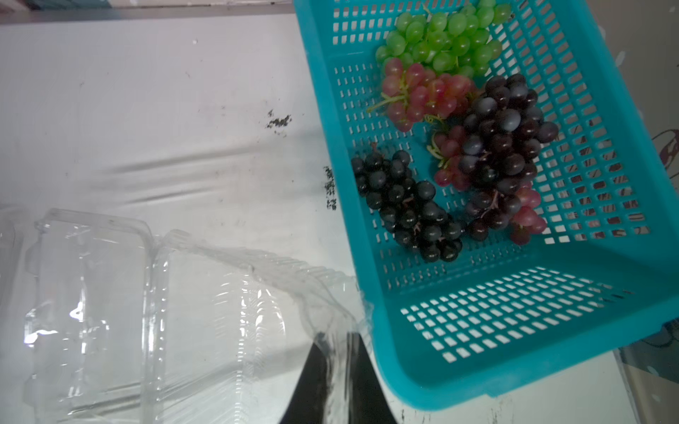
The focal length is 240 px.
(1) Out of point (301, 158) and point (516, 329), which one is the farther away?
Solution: Point (301, 158).
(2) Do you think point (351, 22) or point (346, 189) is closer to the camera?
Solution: Point (346, 189).
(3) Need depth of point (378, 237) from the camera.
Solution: Around 257 millimeters.
